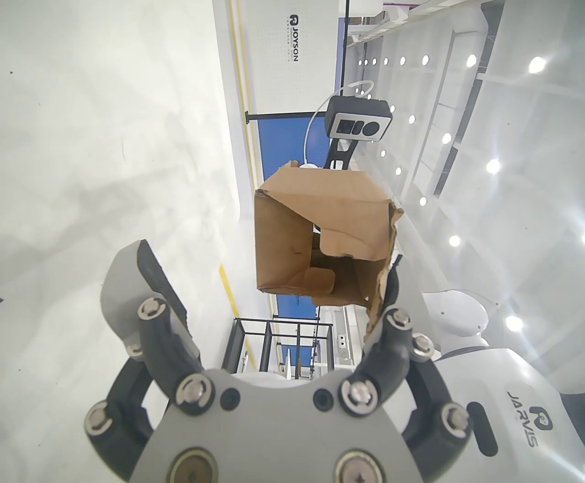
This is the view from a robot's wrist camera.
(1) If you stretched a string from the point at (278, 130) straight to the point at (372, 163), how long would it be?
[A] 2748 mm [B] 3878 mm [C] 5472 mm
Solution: C
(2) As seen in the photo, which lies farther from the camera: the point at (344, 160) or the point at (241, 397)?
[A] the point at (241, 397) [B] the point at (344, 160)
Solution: B
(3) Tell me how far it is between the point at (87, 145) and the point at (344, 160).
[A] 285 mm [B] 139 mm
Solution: A
